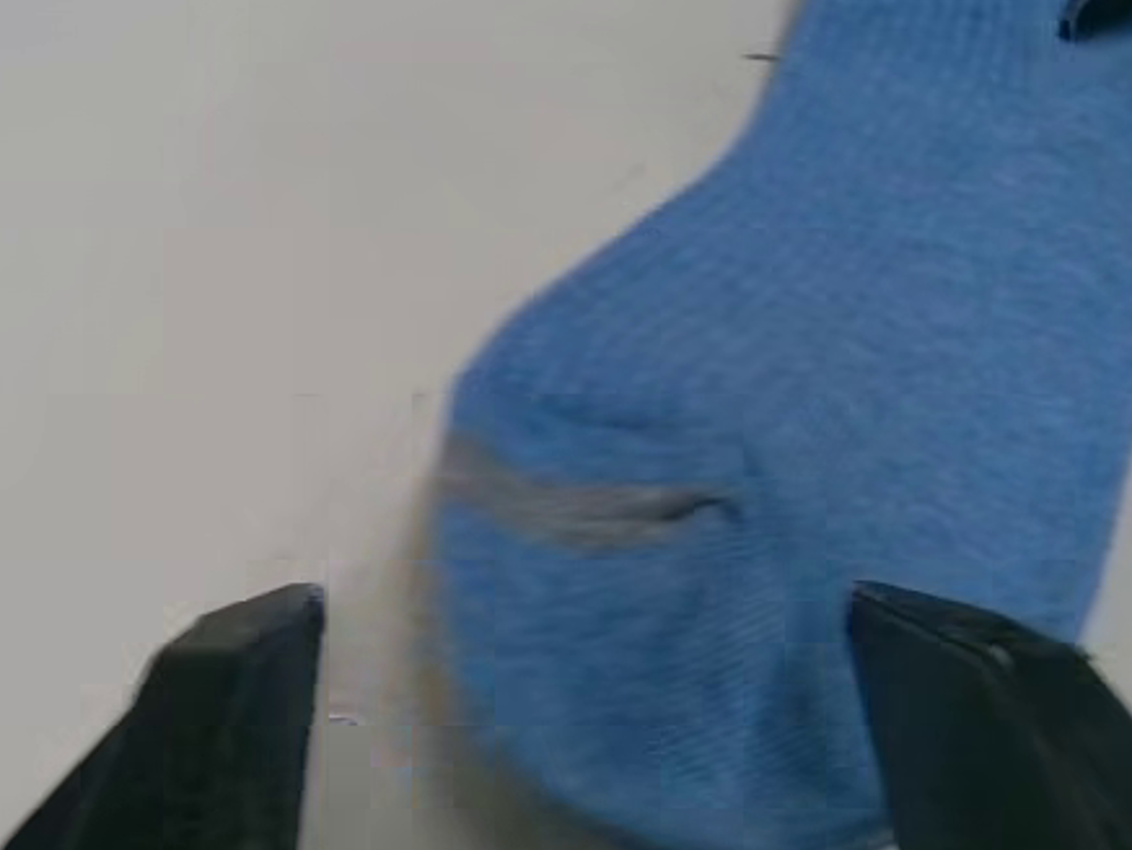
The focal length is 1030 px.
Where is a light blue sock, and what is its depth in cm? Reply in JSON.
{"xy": [866, 361], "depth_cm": 12.6}
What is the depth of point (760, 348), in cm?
12.5
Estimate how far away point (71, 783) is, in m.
0.066
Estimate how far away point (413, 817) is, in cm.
10.8
